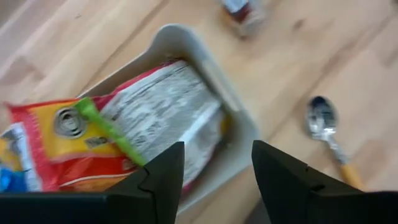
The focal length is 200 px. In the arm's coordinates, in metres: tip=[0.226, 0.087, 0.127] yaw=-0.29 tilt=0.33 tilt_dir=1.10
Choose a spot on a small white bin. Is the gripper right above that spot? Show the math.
Small white bin: at (239, 118)
Spot straight below the gripper: (208, 134)
Error right in the image ≈ 0.031 m
Error up in the image ≈ 0.012 m
Image right, in the arm's axes = (cos(yaw), sin(yaw)) = (cos(-0.29), sin(-0.29)) = (0.958, -0.286)
Image up, in the arm's axes = (-sin(yaw), cos(yaw)) = (0.286, 0.958)
Move = error right × image right + error up × image up = 0.031 × (0.958, -0.286) + 0.012 × (0.286, 0.958) = (0.033, 0.003) m
New position = tip + move = (0.226, 0.087) + (0.033, 0.003) = (0.259, 0.090) m
Length of the move = √(0.033² + 0.003²) = 0.033 m
Lined up (within 0.02 m)? 0.033 ≥ 0.02, so no
